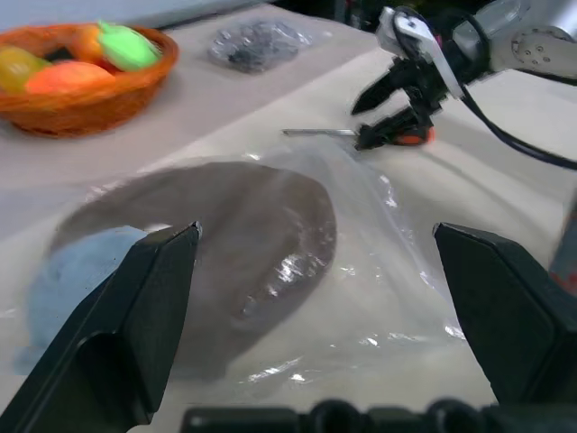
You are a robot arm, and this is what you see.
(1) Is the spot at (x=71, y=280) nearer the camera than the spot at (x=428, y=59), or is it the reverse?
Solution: The spot at (x=71, y=280).
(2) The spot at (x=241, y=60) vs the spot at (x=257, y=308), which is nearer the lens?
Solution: The spot at (x=257, y=308).
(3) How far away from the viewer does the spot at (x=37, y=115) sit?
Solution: About 37.2 cm.
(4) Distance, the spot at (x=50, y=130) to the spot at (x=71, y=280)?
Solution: About 29.2 cm.
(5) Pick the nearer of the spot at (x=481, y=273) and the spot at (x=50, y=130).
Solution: The spot at (x=481, y=273).
